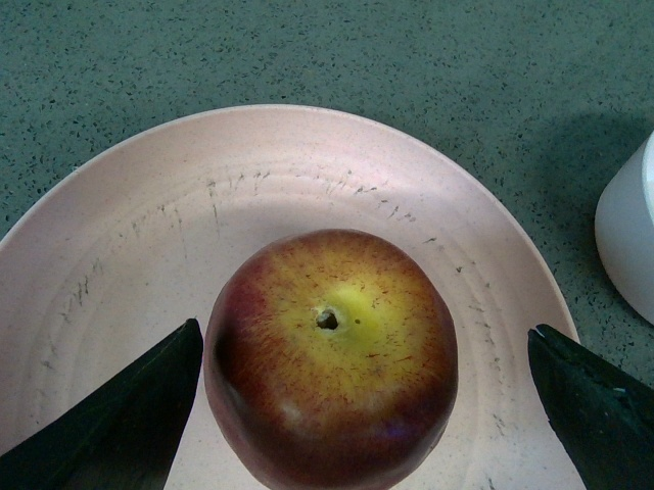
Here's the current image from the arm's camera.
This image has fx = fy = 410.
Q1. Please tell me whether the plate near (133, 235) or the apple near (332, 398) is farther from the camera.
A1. plate

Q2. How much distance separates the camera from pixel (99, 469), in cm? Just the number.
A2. 6

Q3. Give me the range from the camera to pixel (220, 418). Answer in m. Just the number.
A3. 0.11

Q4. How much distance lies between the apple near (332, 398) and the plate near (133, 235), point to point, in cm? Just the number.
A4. 12

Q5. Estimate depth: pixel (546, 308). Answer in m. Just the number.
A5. 0.16

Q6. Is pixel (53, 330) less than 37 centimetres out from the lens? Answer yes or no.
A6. yes

